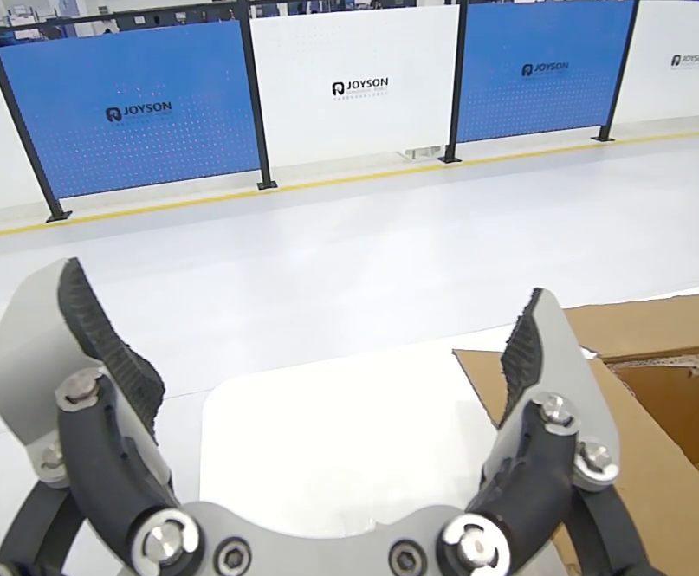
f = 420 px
Seen from the camera, which is farther off, pixel (213, 243) or pixel (321, 145)? Pixel (321, 145)
How much larger is the depth of pixel (598, 5) than that of pixel (288, 37)? In meters, please. 0.41 m
Work out how far pixel (88, 139) is from the camera's viewpoint. In meters, please. 2.37 m
For this image, is pixel (521, 242) less than 4 m away from the camera? (yes/no) Yes
Looking at this photo, what's the depth of pixel (83, 151)? In meters, please. 2.39 m
